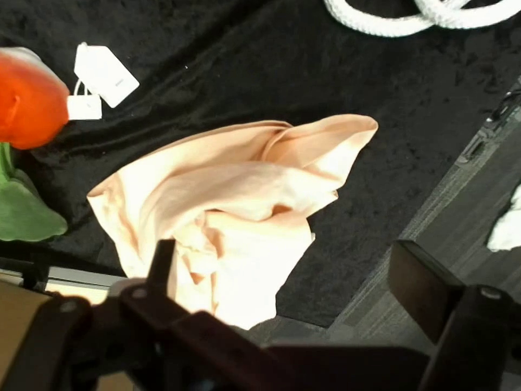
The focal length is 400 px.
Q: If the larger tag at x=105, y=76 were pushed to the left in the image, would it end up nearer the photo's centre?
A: No.
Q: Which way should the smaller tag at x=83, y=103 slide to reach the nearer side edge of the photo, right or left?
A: Left.
